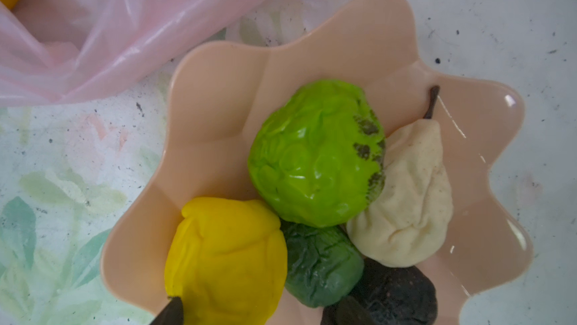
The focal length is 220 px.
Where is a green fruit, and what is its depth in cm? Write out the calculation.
Position in the image: (315, 158)
Endpoints: (270, 205), (372, 111)
Apparent size = √((372 - 270)² + (205 - 111)²) = 139 px
True size ≈ 7.1 cm
Distance from the camera = focal length × true size / apparent size = 220 × 7.1 / 139 = 11.2 cm
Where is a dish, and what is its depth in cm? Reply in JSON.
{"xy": [233, 81], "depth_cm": 11.6}
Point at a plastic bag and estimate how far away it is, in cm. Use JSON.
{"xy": [53, 33], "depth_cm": 14.3}
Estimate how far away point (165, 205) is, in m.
0.126
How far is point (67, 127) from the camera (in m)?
0.153
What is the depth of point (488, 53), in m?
0.199
